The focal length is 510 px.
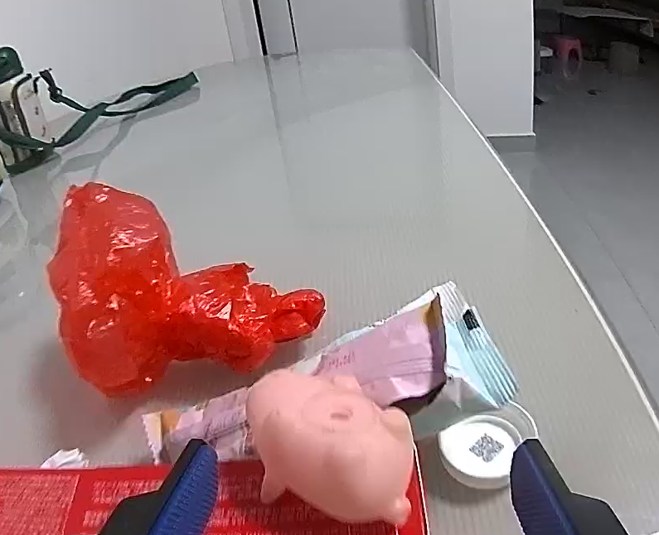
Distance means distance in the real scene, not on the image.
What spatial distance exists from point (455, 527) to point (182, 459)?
11.7cm

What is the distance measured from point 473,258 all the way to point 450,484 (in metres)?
0.158

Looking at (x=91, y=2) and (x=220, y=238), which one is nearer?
(x=220, y=238)

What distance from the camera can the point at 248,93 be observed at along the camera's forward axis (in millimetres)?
746

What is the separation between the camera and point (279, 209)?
399mm

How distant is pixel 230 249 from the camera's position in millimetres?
359

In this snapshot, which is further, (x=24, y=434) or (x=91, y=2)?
(x=91, y=2)

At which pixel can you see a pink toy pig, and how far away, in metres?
[337,437], 0.113 metres

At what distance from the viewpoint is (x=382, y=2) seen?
2.164 m

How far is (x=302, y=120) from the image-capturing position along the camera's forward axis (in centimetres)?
58.3

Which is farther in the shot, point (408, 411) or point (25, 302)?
point (25, 302)

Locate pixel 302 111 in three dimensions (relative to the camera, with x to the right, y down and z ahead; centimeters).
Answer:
(-3.4, -19.5, 61.4)

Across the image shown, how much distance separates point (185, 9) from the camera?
5.938ft

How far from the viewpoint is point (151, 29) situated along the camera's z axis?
5.505 ft

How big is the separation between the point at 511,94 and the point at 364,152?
195.0cm

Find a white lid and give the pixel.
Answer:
[482,450]

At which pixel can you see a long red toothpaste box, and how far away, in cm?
(279, 520), 12.6 cm

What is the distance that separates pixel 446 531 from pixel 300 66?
0.841 meters

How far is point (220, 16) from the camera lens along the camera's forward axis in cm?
194.5

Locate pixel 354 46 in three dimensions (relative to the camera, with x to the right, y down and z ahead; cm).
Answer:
(10.5, -107.6, 231.0)

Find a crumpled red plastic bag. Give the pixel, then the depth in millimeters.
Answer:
(147,296), 215 millimeters

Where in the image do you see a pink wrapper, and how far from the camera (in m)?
(362, 363), 0.154 m
